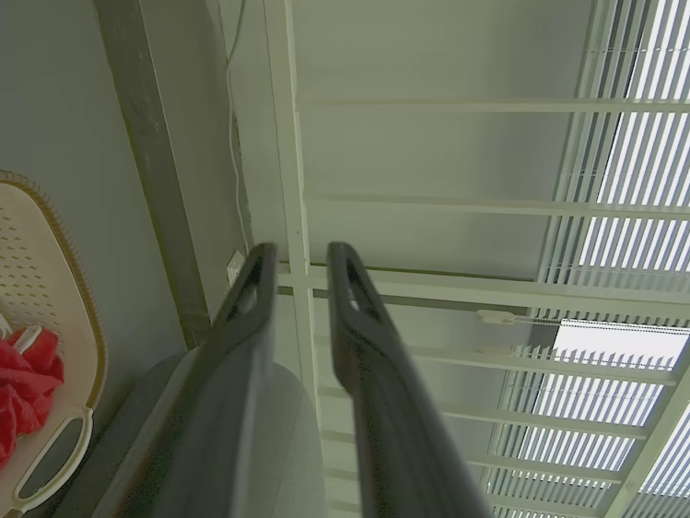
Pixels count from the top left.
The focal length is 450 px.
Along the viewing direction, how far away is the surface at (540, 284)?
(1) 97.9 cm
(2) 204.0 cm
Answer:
(1)
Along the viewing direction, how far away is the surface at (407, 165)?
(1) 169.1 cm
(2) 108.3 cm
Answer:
(2)
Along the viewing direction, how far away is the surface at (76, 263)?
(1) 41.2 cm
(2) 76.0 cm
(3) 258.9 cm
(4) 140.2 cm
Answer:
(1)
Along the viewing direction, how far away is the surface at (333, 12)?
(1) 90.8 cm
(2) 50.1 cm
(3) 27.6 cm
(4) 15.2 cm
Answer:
(1)
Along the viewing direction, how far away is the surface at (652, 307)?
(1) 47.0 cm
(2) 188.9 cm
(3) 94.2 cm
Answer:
(3)
